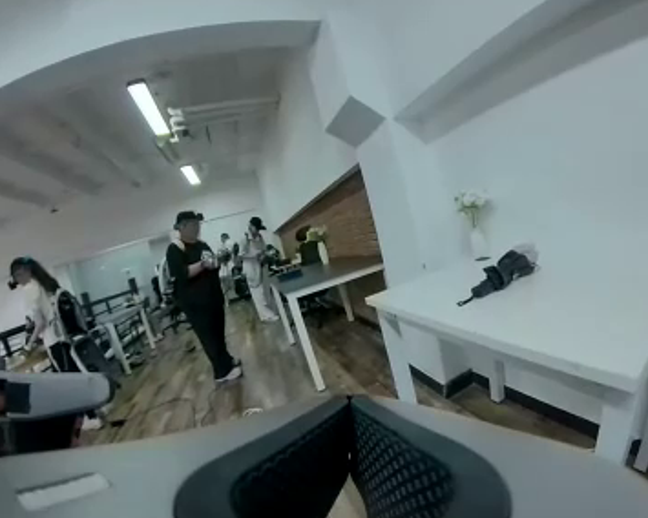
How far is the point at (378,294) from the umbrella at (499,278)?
around 41.9cm
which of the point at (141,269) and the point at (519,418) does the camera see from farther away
the point at (141,269)
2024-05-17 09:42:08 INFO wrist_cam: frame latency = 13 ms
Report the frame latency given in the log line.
13 ms
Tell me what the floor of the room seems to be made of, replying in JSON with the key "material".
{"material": "wood"}
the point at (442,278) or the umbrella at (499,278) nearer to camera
the umbrella at (499,278)
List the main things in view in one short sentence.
There are several people, some tables, ceiling lights, a vase of white flowers and a folded black umbrella.
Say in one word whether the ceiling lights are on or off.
On
